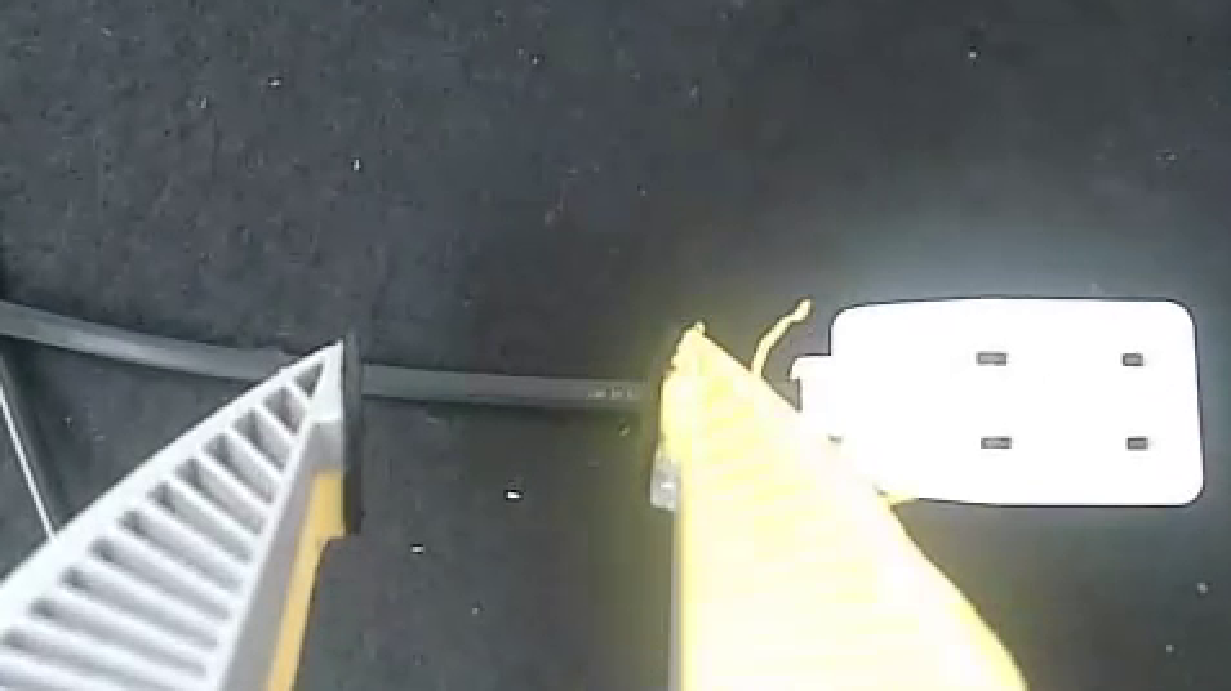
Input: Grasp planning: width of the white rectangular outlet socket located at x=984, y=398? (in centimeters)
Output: 2.8 cm
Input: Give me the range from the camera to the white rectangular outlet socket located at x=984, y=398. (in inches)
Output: 6.5 in
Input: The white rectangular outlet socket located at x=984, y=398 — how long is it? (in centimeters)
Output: 5.5 cm
